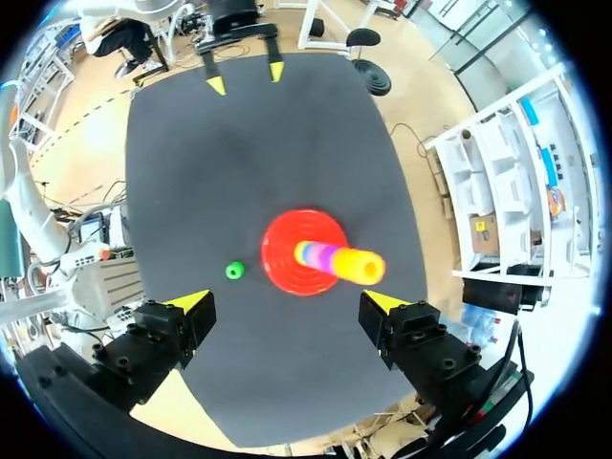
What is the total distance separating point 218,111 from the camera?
1.310 feet

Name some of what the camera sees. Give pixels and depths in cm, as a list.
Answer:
- orange cylinder (360, 266): 18.6 cm

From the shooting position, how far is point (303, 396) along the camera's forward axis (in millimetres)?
364

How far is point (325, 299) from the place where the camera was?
39.8 cm

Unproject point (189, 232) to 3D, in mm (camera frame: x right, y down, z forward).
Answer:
(-212, 19, 372)

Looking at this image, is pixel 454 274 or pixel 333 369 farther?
pixel 454 274

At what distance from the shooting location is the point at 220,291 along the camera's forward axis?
0.371m

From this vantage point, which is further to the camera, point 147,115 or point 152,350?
point 147,115

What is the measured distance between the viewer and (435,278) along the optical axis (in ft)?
4.159

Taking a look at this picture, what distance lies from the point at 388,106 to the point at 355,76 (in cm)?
116.8

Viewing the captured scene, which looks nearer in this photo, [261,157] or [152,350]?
[152,350]

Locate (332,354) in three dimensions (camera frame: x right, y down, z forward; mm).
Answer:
(86, 299, 387)

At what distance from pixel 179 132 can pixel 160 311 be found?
45.3 cm

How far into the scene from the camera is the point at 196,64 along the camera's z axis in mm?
1194

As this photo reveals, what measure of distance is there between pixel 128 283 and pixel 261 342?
0.492m

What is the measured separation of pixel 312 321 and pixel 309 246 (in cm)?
18.4

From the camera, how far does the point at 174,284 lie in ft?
1.172

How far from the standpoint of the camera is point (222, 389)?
341 millimetres
